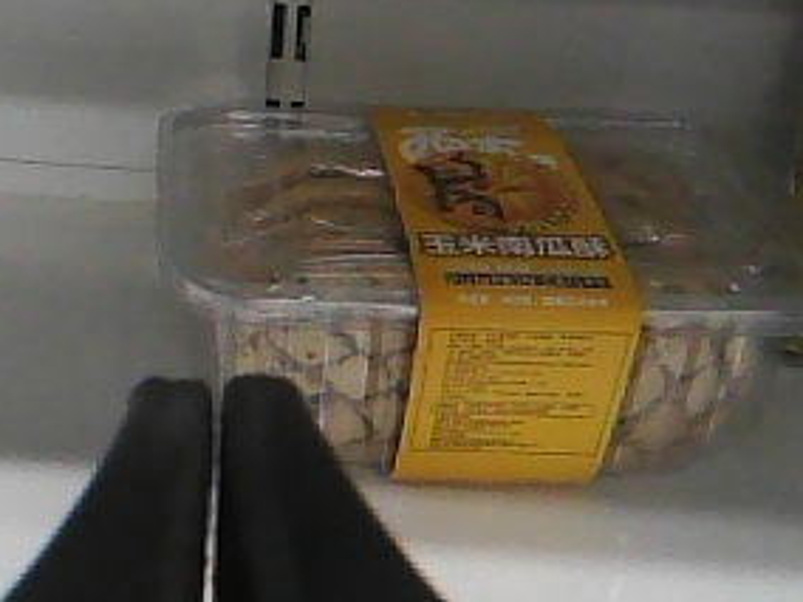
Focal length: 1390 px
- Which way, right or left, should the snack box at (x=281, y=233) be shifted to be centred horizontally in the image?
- right
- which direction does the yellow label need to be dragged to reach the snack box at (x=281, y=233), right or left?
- left
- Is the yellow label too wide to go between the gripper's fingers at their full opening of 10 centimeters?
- no
